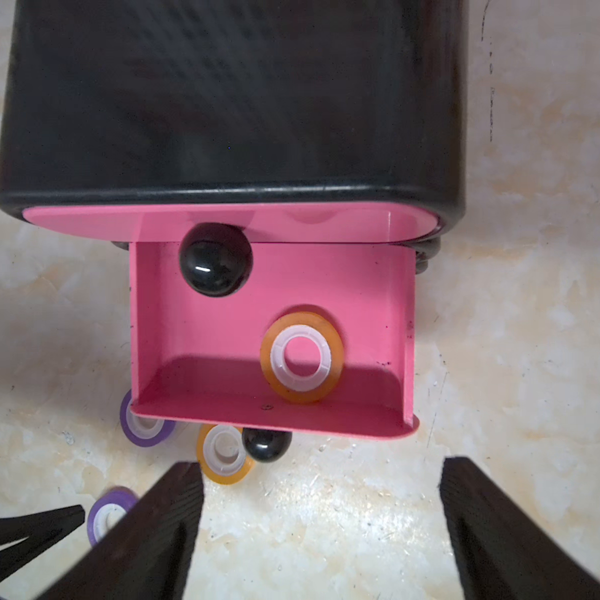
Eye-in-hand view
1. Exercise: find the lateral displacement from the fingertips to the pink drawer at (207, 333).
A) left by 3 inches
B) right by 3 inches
A
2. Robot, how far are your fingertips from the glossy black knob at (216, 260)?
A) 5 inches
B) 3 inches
B
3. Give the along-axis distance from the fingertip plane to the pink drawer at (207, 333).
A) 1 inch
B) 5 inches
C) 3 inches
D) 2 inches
B
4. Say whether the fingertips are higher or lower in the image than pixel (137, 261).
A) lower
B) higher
A
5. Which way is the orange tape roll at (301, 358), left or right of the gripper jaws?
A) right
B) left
B
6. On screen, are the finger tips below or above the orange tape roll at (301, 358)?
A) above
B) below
B
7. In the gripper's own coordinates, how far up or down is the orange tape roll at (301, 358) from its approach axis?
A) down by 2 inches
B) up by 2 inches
A
